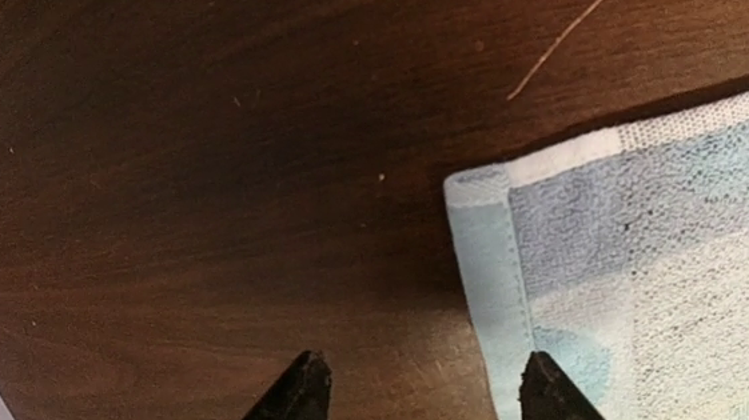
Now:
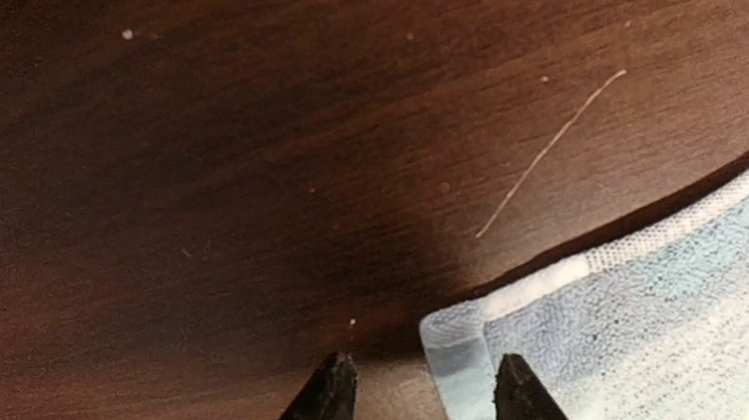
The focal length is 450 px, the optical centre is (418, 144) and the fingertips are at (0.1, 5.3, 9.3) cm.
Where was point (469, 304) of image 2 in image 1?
[495, 167]
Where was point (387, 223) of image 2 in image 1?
[422, 77]
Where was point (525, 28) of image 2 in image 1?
out of view
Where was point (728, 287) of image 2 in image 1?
out of view
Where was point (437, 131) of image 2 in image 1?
out of view
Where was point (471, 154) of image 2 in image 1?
[506, 16]
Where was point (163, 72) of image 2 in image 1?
out of view
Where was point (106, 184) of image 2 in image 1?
[174, 42]
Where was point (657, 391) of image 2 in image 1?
[693, 312]
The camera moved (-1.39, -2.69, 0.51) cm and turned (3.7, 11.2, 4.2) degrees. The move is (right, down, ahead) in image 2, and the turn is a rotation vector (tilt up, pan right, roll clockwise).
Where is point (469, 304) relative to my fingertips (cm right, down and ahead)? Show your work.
In image 1: (495, 167)
Lens distortion: small
Without the rotation = (495, 167) rotated by (-3.7, -11.2, -4.2) degrees = (409, 193)
Parallax in y = 193 - 304 = -111 px
Pixels from centre = 193 - 144 = 49 px
Depth = (focal length * move down - pixels from centre * move ahead) / parallax = (450 * (-2.69) - 49 * 0.51) / (-111) = (-1210.5 - 24.99) / (-111) = -1235.49 / (-111) = 11.1 cm
Right of the camera ~ 1.3 cm
Down from the camera ~ 4.2 cm
From the fingertips = (right, down, depth) - fingertips = (1.3, 4.2, 11.1) - (0.1, 5.3, 9.3) = (1.2, -1.1, 1.8) cm
Would closing now pinch that exact spot? no
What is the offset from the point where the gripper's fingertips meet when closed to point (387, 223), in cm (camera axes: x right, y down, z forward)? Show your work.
In image 1: (422, 77)
Lens distortion: small
Without the rotation = (422, 77) rotated by (-3.7, -11.2, -4.2) degrees = (329, 109)
Parallax in y = 109 - 223 = -114 px
Pixels from centre = 109 - 144 = -35 px
Depth = (focal length * move down - pixels from centre * move ahead) / parallax = (450 * (-2.69) - (-35) * 0.51) / (-114) = (-1210.5 - (-17.85)) / (-114) = -1192.65 / (-114) = 10.5 cm
Right of the camera = (x - centre x) * depth / focal length = (387 - 418) * 10.5 / 450 = -0.7 cm
Down from the camera = (y - centre y) * depth / focal length = (223 - 144) * 10.5 / 450 = 1.8 cm
From the fingertips = (right, down, depth) - fingertips = (-0.7, 1.8, 10.5) - (0.1, 5.3, 9.3) = (-0.8, -3.5, 1.2) cm
Would closing now pinch that exact spot? no
